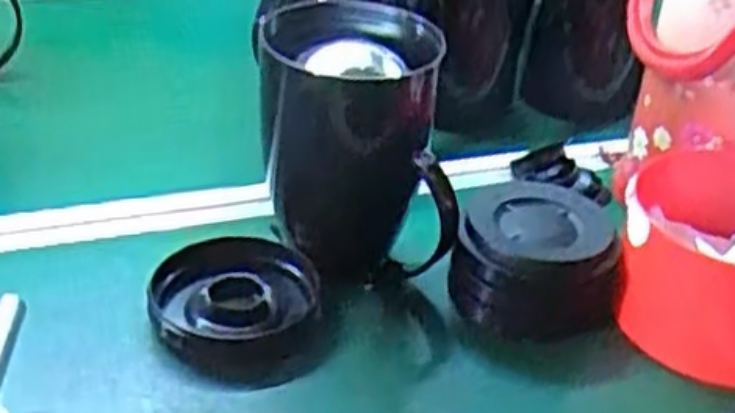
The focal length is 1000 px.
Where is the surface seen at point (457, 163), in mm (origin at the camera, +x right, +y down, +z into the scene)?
(84, -40, 929)

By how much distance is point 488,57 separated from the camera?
3.434 ft

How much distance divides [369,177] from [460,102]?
265mm

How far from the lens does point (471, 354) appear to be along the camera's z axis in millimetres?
729

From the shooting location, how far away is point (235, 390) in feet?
2.16

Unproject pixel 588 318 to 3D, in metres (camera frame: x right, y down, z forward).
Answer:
(0.166, 0.084, 0.739)

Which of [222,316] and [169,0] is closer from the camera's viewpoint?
[222,316]

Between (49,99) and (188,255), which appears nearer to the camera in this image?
(188,255)

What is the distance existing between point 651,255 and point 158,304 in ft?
1.17

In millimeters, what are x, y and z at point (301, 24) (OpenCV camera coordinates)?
(-51, -141, 783)

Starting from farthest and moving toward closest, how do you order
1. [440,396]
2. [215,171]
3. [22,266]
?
[215,171] → [22,266] → [440,396]

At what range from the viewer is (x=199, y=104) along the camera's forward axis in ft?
3.60

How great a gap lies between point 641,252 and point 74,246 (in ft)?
1.41

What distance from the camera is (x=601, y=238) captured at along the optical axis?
729mm

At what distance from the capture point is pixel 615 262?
2.360 feet

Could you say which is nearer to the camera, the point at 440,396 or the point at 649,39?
the point at 440,396

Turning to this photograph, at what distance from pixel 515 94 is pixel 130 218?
0.45 meters

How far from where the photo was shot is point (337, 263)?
2.904 ft

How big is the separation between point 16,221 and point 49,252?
0.161 feet

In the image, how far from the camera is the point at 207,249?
75.2cm

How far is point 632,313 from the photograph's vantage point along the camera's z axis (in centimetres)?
72.2

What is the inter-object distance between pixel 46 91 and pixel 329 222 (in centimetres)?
33.3

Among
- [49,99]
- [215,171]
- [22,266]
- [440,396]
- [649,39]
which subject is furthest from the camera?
[215,171]
